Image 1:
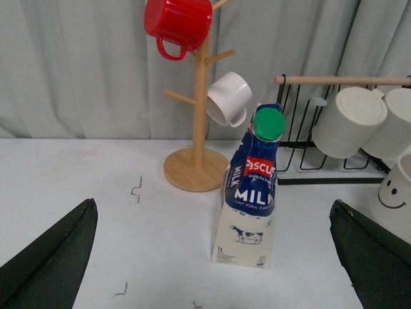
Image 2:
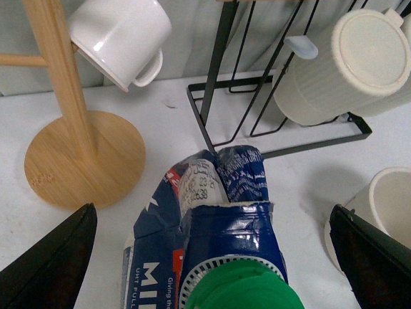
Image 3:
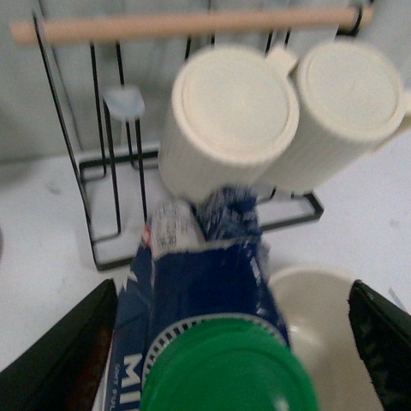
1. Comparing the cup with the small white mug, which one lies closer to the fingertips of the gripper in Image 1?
the cup
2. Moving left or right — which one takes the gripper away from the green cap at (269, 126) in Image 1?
left
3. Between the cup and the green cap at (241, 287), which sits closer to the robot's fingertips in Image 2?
the green cap
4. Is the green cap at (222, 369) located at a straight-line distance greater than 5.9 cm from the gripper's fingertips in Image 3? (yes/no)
no
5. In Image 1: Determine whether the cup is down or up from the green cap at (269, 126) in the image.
up
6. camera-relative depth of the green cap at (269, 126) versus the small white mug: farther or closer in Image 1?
closer
